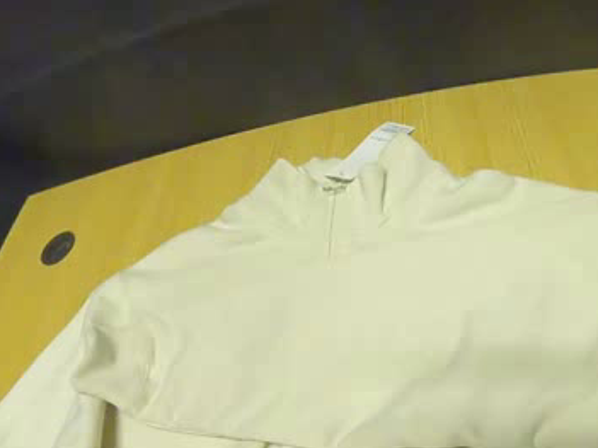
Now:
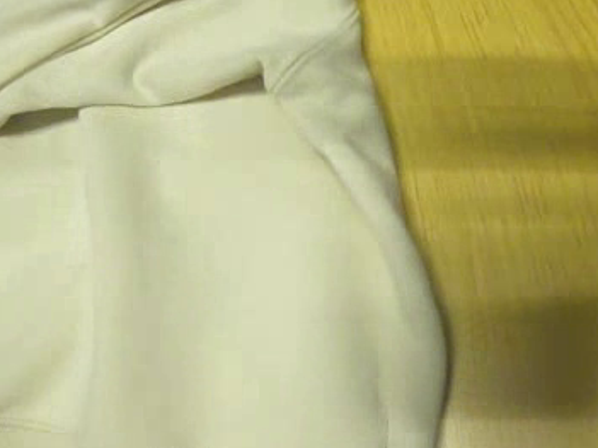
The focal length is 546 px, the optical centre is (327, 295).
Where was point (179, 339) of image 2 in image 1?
out of view
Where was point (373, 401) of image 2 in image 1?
out of view
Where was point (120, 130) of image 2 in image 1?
out of view
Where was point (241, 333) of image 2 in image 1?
out of view
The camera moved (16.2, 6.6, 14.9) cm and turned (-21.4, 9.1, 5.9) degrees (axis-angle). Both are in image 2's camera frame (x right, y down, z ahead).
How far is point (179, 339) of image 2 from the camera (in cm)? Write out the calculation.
Match in image 1: out of view, so can't triangulate
Estimated depth ≈ 17.4 cm
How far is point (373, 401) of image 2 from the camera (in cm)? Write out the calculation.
Match in image 1: out of view, so can't triangulate
Estimated depth ≈ 15.8 cm
